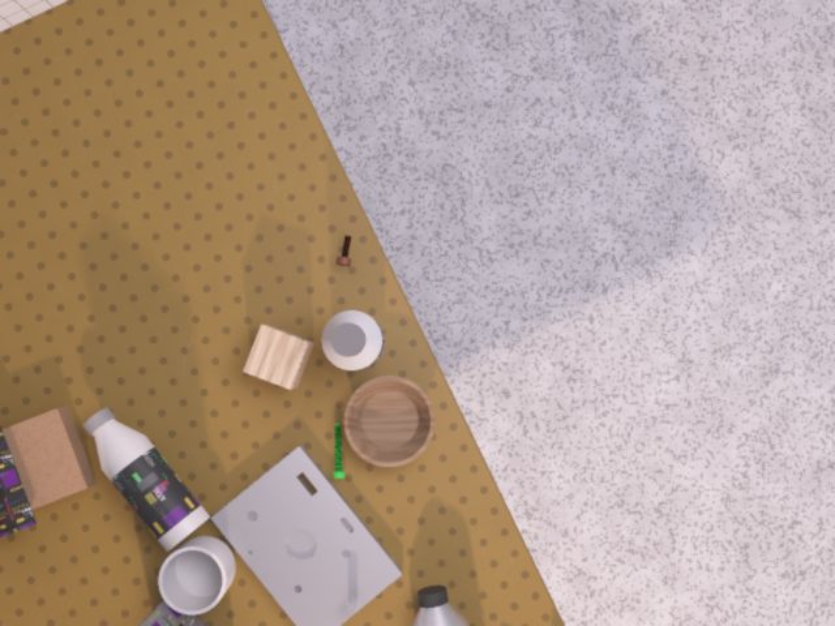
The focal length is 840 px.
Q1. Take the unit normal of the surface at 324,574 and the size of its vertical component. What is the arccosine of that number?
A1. 0 deg

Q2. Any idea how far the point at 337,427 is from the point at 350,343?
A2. 6.9 in

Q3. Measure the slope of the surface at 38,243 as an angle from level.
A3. 0 deg

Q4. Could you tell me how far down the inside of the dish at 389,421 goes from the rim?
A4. 0.9 in

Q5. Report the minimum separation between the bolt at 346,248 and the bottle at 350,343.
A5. 2.0 in

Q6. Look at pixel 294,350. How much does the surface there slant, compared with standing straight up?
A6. 90 deg

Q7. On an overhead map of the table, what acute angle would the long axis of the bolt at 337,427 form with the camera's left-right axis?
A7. 88 deg

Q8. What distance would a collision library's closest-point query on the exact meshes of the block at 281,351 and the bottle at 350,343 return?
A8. 0.8 in

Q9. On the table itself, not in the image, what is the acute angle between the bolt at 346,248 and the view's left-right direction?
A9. 80 deg

